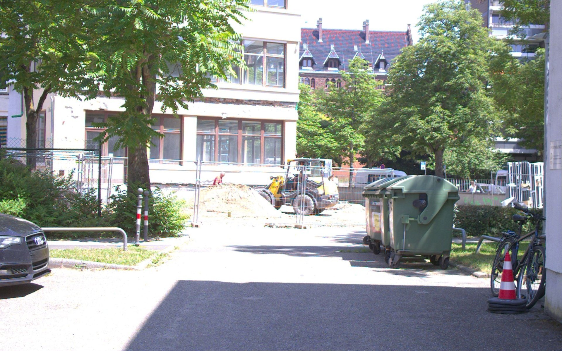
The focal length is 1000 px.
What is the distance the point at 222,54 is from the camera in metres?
20.0

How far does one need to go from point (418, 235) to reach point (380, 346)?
23.0 feet

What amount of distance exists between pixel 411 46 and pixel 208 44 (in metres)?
47.9

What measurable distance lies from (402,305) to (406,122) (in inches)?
1997

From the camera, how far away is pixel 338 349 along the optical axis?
843 centimetres

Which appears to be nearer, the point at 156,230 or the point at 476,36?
the point at 156,230

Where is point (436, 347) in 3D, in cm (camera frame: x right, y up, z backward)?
(135, -149, -858)

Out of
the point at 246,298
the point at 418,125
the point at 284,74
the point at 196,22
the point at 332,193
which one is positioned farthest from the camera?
the point at 418,125

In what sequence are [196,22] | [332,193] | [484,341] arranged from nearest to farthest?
[484,341]
[196,22]
[332,193]

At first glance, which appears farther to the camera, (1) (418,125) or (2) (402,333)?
(1) (418,125)

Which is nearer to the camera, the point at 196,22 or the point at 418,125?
the point at 196,22

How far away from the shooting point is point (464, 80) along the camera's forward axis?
202 ft

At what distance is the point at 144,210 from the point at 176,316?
8349mm

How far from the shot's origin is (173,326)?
947 cm

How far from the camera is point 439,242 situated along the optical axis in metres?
15.4

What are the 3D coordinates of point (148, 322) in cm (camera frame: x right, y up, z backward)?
(-125, -143, -959)

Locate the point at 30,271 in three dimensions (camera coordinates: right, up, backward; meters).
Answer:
(-2.70, -1.08, -10.90)

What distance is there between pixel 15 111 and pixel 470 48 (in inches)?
1106

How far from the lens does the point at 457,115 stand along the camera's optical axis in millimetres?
61849

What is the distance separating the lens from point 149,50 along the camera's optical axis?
19799mm

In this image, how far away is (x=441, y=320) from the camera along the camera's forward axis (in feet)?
33.1

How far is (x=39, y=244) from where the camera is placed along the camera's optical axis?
11.2 metres

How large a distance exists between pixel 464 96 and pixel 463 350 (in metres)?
56.2
